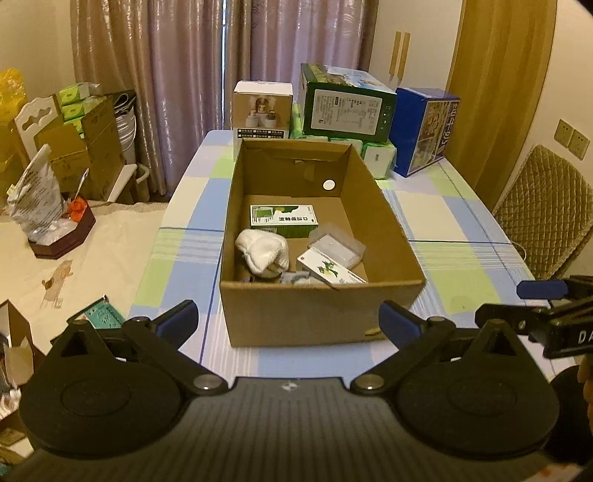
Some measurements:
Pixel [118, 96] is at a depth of 116.5 centimetres.
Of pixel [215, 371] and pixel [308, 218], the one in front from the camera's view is pixel [215, 371].
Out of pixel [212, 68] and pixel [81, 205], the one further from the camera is pixel [212, 68].
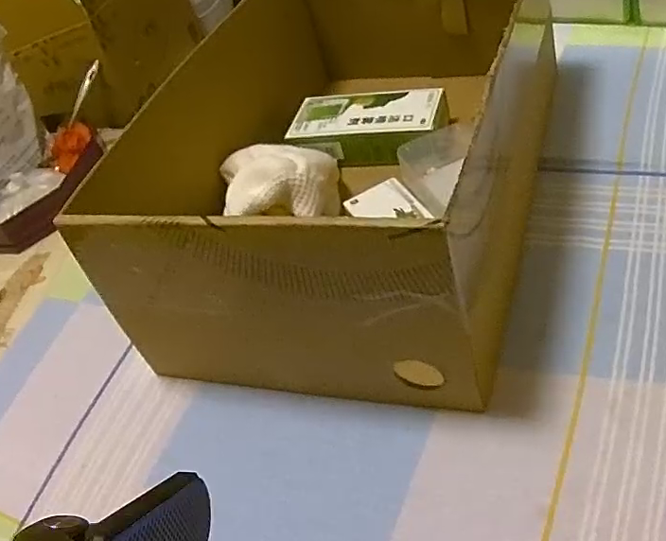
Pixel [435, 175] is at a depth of 48.6 centimetres.
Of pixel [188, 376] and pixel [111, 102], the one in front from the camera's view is pixel [188, 376].
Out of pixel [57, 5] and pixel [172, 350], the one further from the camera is pixel [57, 5].
